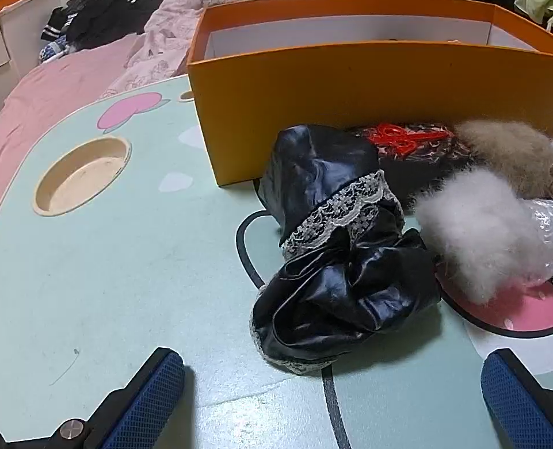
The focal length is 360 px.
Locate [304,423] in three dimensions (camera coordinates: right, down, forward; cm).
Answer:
(0.7, 6.5, 10.1)

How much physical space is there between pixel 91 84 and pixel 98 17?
478 millimetres

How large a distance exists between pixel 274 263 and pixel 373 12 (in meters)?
0.21

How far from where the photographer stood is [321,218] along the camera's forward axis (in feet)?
0.37

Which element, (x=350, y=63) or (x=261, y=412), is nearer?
(x=261, y=412)

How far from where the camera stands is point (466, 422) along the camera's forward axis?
0.09 metres

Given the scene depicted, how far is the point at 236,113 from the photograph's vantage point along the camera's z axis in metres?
0.15

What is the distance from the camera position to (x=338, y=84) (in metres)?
0.15

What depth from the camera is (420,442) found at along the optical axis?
9.0cm

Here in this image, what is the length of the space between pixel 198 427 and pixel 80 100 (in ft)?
2.54

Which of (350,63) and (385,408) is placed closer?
(385,408)

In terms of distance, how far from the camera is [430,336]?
0.377 feet

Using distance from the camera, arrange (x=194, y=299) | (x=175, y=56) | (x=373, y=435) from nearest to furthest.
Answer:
(x=373, y=435), (x=194, y=299), (x=175, y=56)

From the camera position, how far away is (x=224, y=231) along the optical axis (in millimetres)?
162

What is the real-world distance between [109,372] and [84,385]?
0.01 m

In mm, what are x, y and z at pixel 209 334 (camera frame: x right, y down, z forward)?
(-26, 41, 128)

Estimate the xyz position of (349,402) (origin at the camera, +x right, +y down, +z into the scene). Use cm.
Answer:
(2.3, 5.9, 10.4)

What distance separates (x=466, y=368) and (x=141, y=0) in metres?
1.29

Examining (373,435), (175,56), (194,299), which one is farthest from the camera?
(175,56)

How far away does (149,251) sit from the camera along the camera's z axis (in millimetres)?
161

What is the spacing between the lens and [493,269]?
0.10 metres

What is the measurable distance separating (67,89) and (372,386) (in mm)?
952

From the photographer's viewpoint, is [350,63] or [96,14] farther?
[96,14]
